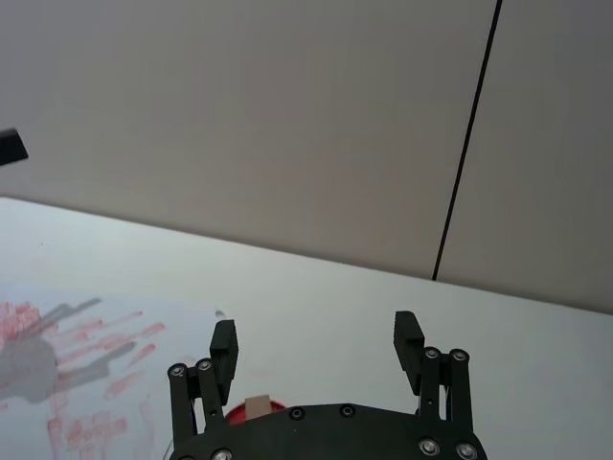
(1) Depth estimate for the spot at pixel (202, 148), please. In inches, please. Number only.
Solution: 18.6
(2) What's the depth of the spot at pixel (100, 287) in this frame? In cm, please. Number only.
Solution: 43.5
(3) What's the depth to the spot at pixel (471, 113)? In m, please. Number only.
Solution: 0.353
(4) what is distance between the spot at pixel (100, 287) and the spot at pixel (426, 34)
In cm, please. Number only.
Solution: 43.3
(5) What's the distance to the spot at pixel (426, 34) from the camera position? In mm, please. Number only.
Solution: 328
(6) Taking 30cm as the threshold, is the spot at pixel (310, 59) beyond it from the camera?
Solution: yes
